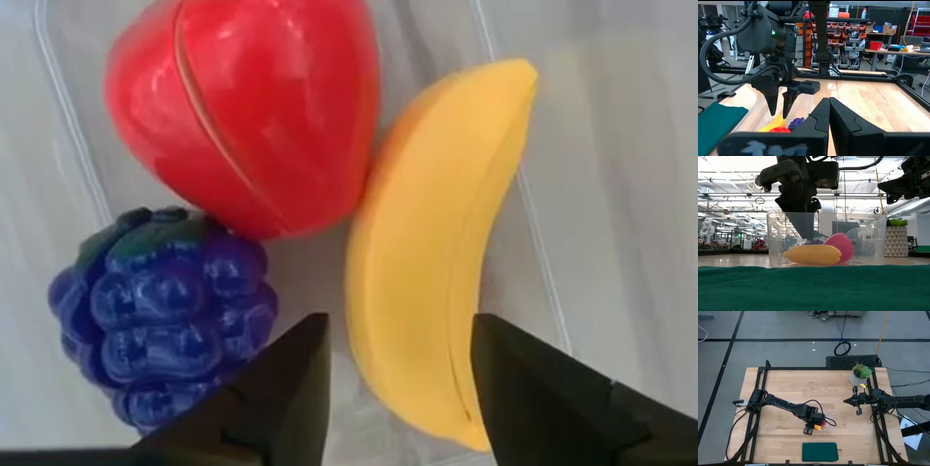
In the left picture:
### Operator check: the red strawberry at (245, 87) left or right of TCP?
left

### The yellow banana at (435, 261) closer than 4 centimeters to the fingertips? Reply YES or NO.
YES

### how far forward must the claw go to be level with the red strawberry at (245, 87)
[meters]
0.010

